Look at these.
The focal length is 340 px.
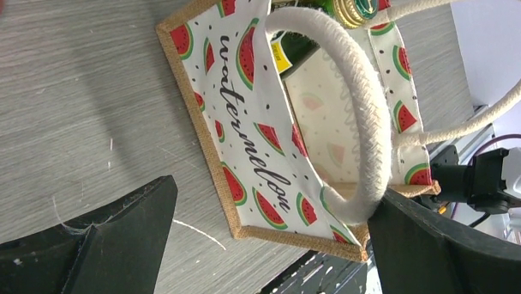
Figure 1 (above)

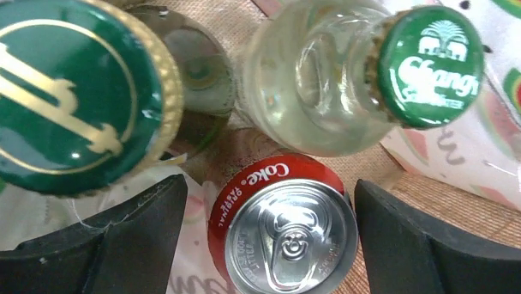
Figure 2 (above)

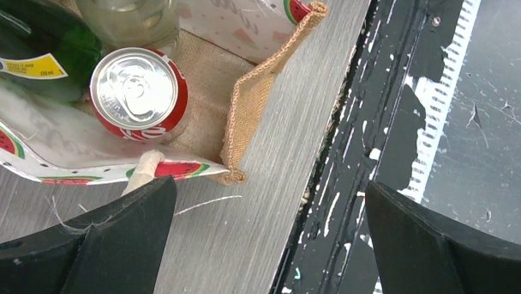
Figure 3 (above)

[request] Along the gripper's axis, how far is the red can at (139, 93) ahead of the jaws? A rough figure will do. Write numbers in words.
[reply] Eight centimetres.
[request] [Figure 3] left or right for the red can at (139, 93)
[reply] Left.
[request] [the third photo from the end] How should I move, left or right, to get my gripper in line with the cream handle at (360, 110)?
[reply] Right.
